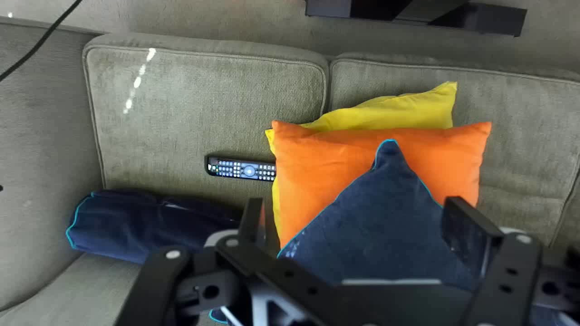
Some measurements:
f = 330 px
Comparing pixel (560,42) and pixel (282,263), the more distant object is pixel (560,42).
A straight line from pixel (441,28) to pixel (404,25) would be 11.1 cm long.
The camera's distance to pixel (404,25) comes out to 101.5 cm.
